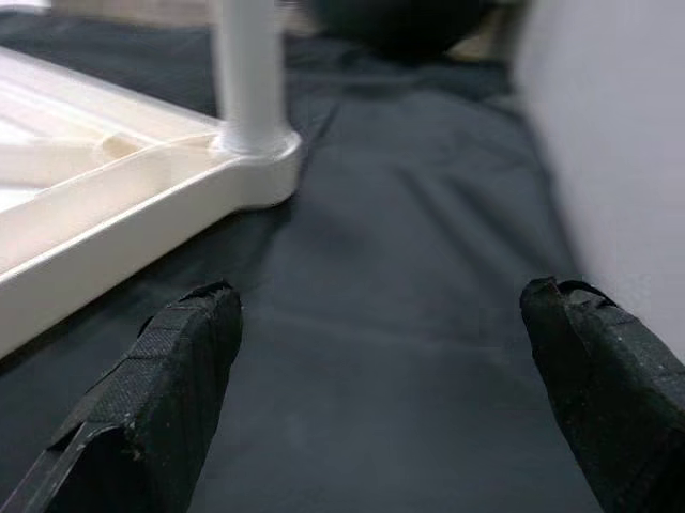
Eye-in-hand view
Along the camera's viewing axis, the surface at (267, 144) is 13.1 inches out.
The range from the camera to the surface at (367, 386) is 9.9 inches.
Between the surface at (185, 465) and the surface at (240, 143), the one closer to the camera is the surface at (185, 465).
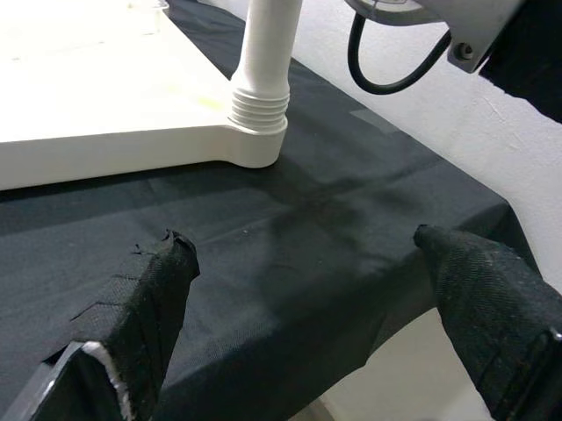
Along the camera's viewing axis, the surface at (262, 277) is 8.7 inches out.
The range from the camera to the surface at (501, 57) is 5.4 inches.
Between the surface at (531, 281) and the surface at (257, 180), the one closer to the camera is the surface at (531, 281).
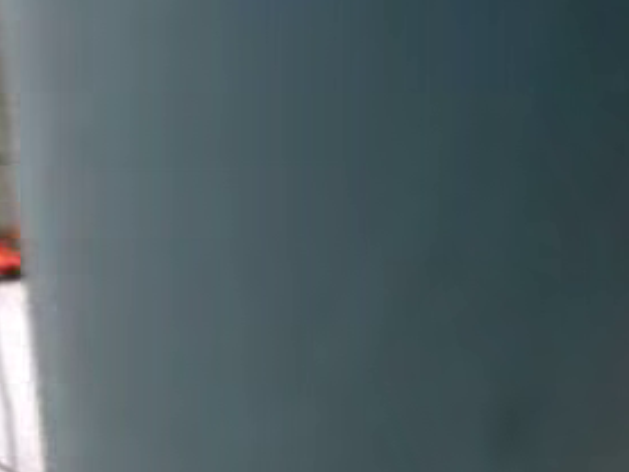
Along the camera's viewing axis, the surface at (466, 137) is 1.6 inches out.
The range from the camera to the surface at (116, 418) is 1.9 inches.
